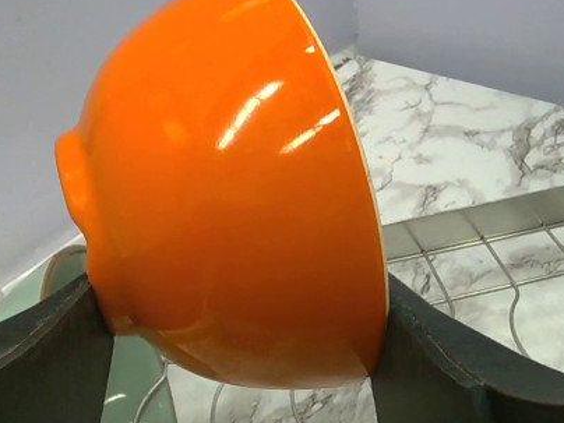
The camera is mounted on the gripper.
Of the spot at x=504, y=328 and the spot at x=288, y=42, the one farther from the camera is the spot at x=504, y=328.
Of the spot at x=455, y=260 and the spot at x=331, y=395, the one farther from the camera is the spot at x=455, y=260.
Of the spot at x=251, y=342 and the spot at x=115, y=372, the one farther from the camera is the spot at x=115, y=372.
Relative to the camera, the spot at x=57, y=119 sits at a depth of sixteen inches.
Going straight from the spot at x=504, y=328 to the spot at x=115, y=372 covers nine inches.
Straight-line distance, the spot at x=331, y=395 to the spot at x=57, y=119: eleven inches.
